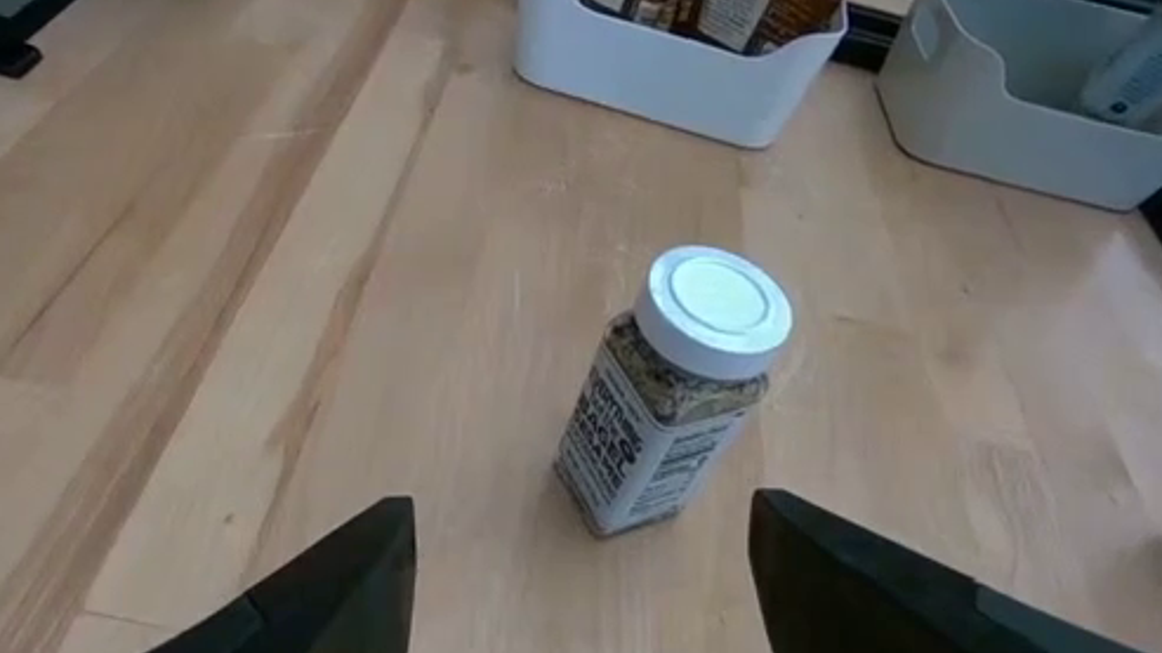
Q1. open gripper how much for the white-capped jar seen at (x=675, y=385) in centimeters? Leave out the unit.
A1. 5.2

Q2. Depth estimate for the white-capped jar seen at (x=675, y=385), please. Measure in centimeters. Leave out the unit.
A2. 22.9

